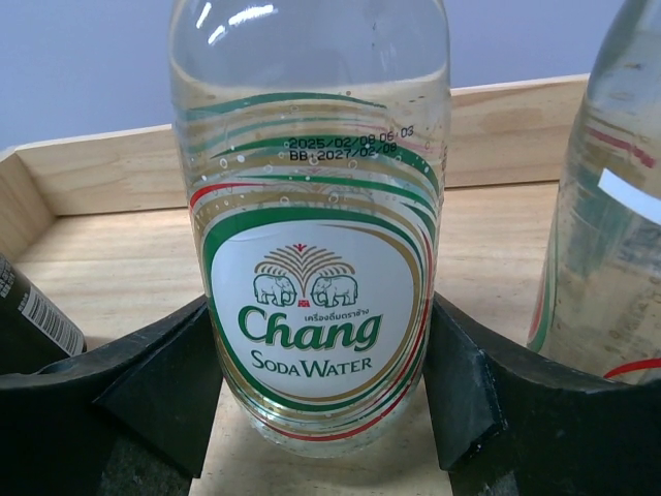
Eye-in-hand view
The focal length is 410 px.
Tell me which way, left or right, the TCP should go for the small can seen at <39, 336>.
left

